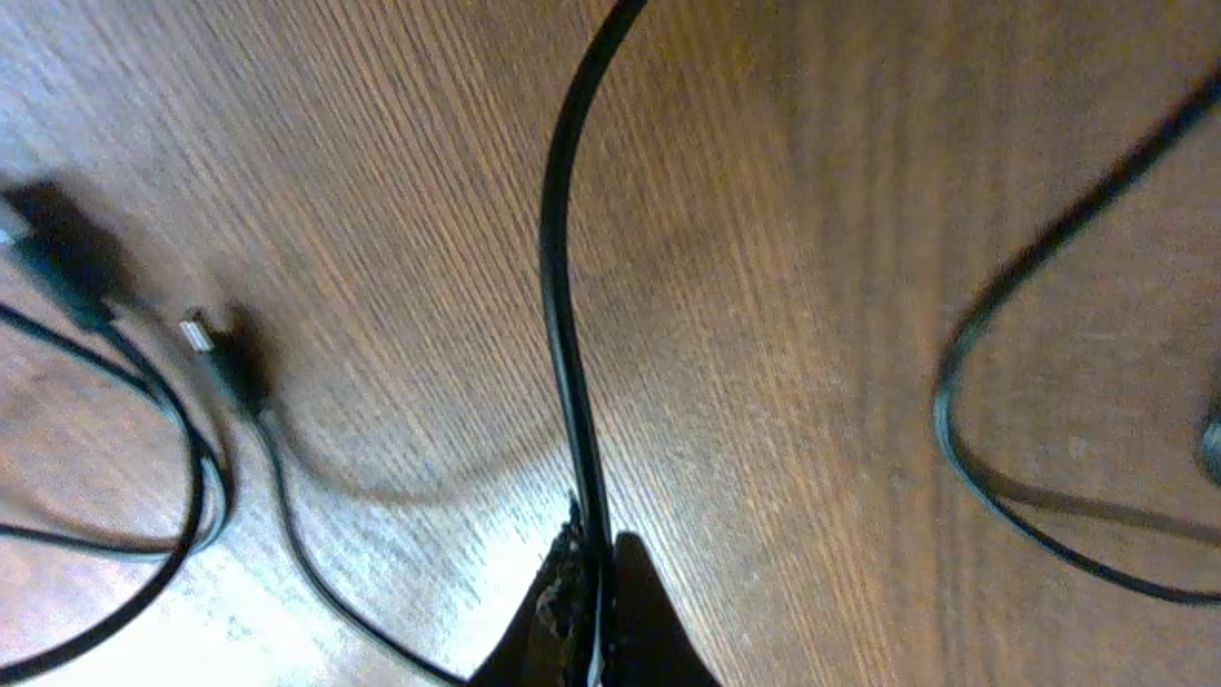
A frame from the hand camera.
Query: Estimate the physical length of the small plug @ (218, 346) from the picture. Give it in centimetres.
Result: Somewhere around 2.7 centimetres.
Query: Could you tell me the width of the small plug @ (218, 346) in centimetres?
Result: I'd say 1.0 centimetres.
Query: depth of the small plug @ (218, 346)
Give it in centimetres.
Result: The depth is 14.2 centimetres.
